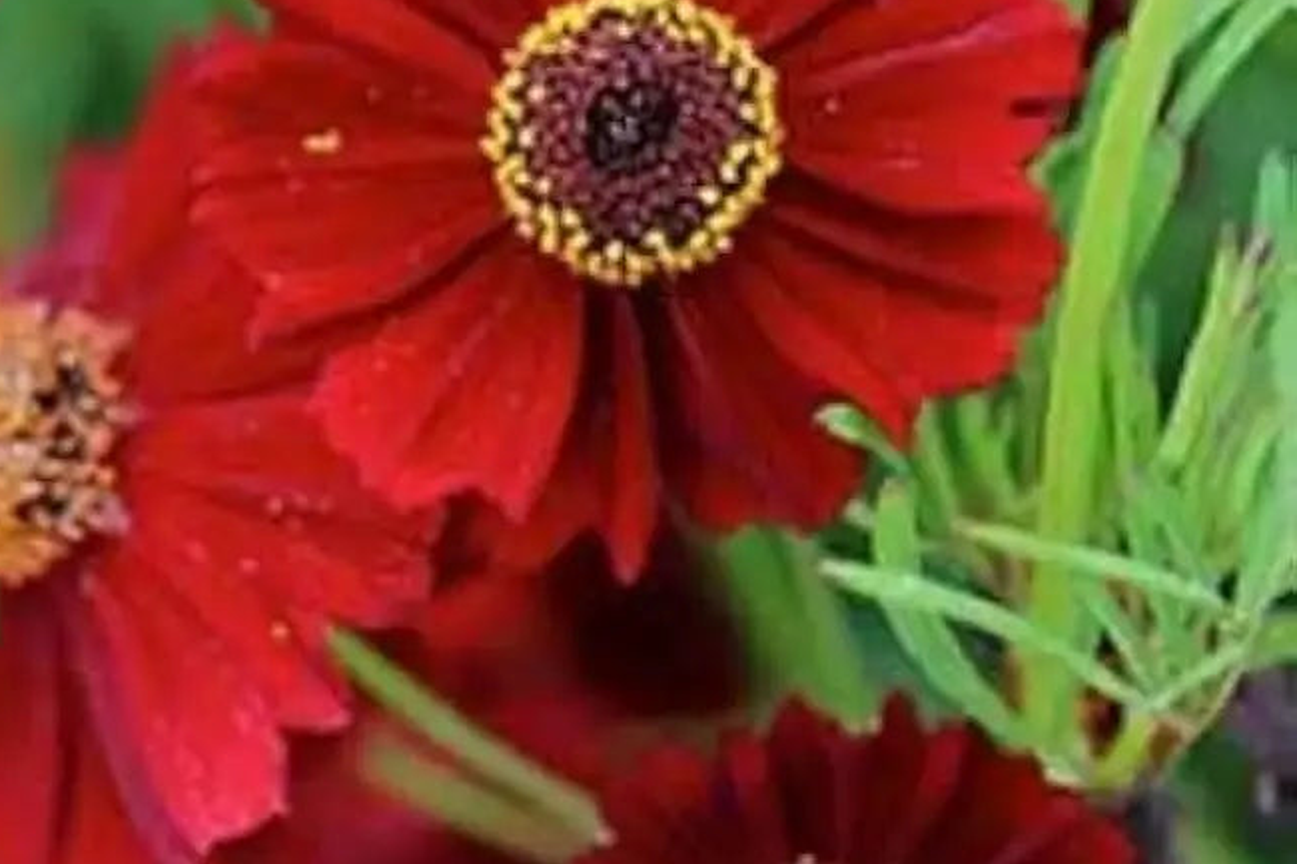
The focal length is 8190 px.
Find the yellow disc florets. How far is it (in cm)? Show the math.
Location: (633, 132)
Edges: (561, 260), (705, 8)
Span in the image = sqrt((705 - 561)^2 + (260 - 8)^2) = 290 px
Physical span ≈ 1.0 cm
Depth = focal length * physical span / span in the image = 8190 * 1.0 / 290 = 28.2 cm
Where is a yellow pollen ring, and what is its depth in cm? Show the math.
Location: (711, 188)
Edges: (515, 224), (755, 48)
Span in the image = sqrt((755 - 515)^2 + (224 - 48)^2) = 298 px
Physical span ≈ 1.1 cm
Depth = focal length * physical span / span in the image = 8190 * 1.1 / 298 = 30.2 cm
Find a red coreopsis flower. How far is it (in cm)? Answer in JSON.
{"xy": [120, 567], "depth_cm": 31.9}
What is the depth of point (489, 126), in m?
0.295
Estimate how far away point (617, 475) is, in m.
0.291
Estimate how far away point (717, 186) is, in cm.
29.5
